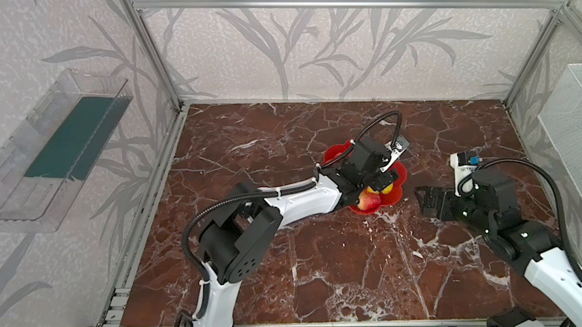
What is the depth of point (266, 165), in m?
1.069
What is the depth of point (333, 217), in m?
0.961
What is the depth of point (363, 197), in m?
0.931
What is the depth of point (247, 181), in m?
1.027
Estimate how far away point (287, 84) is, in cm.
123.0
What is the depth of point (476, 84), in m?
1.244
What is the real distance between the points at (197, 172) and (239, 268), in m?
0.611
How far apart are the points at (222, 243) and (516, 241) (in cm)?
45.6
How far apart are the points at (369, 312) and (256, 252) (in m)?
0.429
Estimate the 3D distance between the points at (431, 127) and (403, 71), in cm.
21.3
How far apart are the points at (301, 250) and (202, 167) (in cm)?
40.5
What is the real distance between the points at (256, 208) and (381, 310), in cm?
46.1
